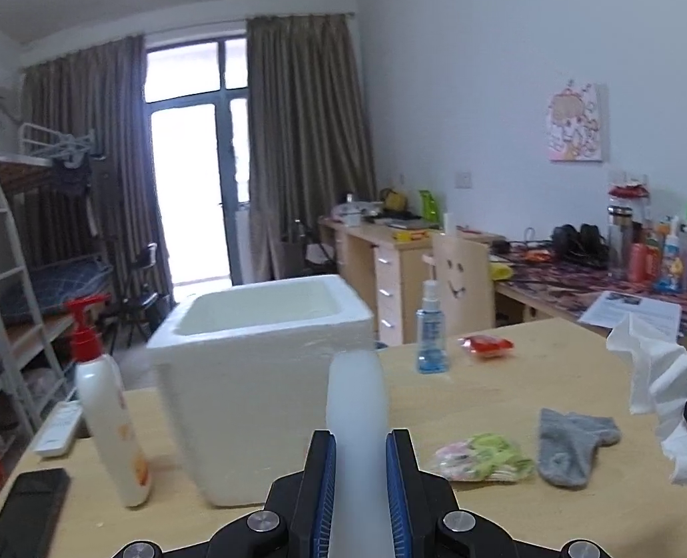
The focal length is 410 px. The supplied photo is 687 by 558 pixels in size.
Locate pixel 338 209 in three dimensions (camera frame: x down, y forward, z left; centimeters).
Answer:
(-54.9, 320.4, 3.8)

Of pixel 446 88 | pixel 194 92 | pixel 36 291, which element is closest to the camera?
pixel 446 88

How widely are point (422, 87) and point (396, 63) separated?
1.749ft

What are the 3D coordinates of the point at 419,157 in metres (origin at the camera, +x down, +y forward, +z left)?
(-0.865, 2.771, -0.522)

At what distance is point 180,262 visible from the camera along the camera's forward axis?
372.3 cm

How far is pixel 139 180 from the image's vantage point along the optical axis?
331.8cm

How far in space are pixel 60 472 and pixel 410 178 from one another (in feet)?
9.569

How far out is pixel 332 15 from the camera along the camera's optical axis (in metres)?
3.439

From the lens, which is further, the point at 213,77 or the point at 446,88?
the point at 213,77

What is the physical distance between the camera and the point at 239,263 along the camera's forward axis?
384.1cm

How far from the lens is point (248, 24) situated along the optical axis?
3.268 m

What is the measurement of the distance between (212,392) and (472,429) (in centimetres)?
28.2

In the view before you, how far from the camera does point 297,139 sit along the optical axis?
3.588 metres

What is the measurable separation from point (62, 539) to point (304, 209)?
3561 mm

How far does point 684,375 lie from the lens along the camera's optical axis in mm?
135

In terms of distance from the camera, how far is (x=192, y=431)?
294mm

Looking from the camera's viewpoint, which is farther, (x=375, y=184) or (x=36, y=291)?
(x=375, y=184)
